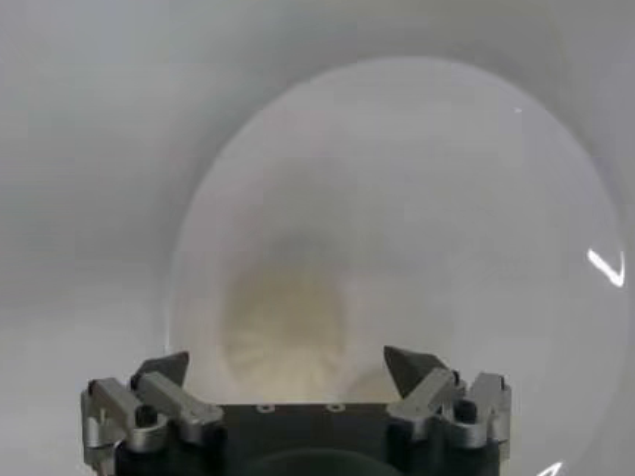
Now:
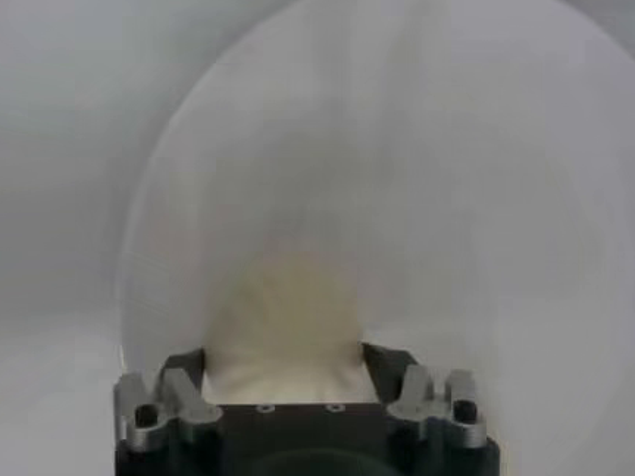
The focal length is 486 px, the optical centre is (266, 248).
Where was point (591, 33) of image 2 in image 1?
[537, 112]
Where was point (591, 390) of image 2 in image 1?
[530, 390]
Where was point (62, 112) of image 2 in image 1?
[132, 155]
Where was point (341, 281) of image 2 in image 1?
[336, 293]
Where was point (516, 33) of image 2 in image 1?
[479, 110]
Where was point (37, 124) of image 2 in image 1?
[113, 163]
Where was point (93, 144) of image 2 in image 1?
[153, 180]
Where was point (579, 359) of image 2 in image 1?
[521, 365]
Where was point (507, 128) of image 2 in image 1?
[470, 182]
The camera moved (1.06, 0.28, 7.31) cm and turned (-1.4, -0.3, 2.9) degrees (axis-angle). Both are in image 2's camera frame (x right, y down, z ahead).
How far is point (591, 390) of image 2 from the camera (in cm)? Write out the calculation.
Same point in image 1: (530, 390)
Lens distortion: small
Corrected for the turn = (530, 390) rotated by (1.4, 0.3, -2.9) degrees = (538, 364)
Disparity in x = 538 − 591 = -53 px
Pixels from centre = 538 − 266 = 272 px
Depth = (focal length × move right − pixels from centre × move ahead) / disparity = (486 × 1.06 − 272 × 7.31) / (-53) = (515.16 − 1988.32) / (-53) = -1473.16 / (-53) = 27.8 cm
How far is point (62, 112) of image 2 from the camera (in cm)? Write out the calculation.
Same point in image 1: (132, 155)
Lens distortion: small
Corrected for the turn = (132, 155) rotated by (1.4, 0.3, -2.9) degrees = (129, 150)
Disparity in x = 129 − 62 = 67 px
Pixels from centre = 129 − 266 = -137 px
Depth = (focal length × move right − pixels from centre × move ahead) / disparity = (486 × 1.06 − (-137) × 7.31) / 67 = (515.16 − (-1001.47)) / 67 = 1516.63 / 67 = 22.6 cm
